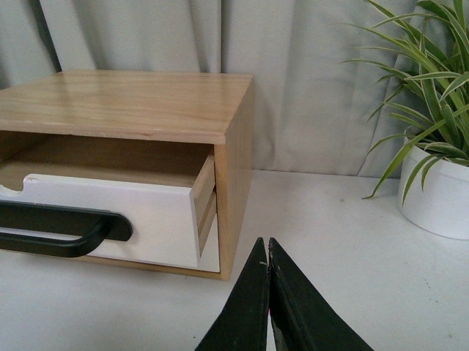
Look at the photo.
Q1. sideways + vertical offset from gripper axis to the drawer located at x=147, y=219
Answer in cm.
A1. It's 7.8 centimeters to the left and 7.5 centimeters down in the gripper's frame.

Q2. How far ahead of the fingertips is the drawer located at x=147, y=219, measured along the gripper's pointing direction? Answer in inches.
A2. Roughly 4.3 inches.

